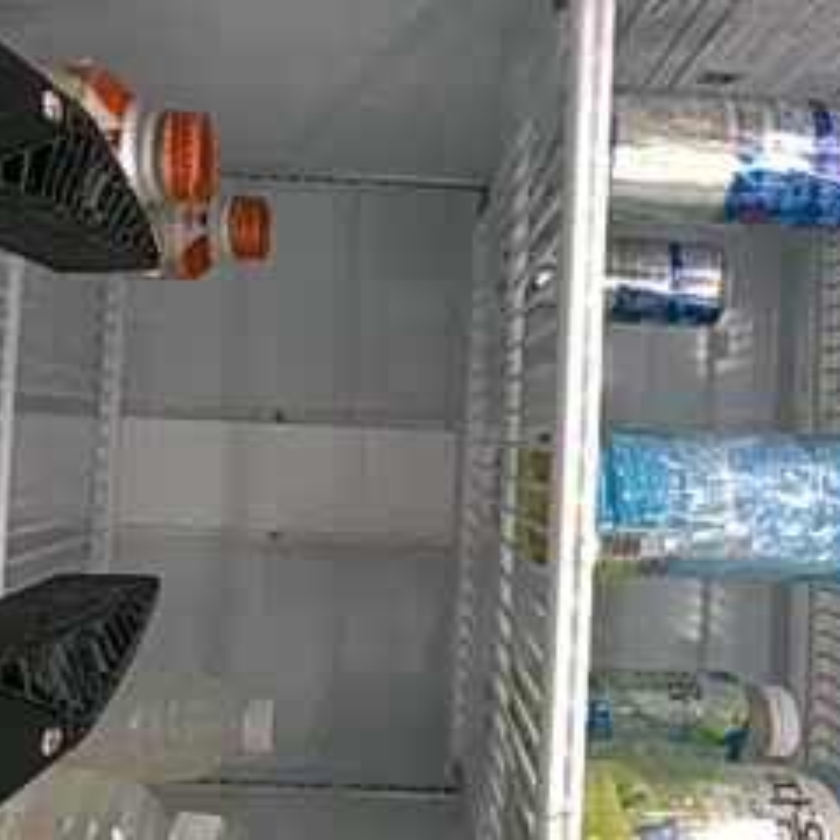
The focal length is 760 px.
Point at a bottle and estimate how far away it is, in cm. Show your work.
Position in the image: (827, 509)
Edges: (807, 575), (809, 438)
Size in pixels = √((809 - 807)² + (575 - 438)²) = 137 px
True size ≈ 5.7 cm
Distance from the camera = focal length × true size / size in pixels = 760 × 5.7 / 137 = 31.6 cm
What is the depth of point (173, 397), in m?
0.606
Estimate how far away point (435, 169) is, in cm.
56.0
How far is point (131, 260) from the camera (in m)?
0.179
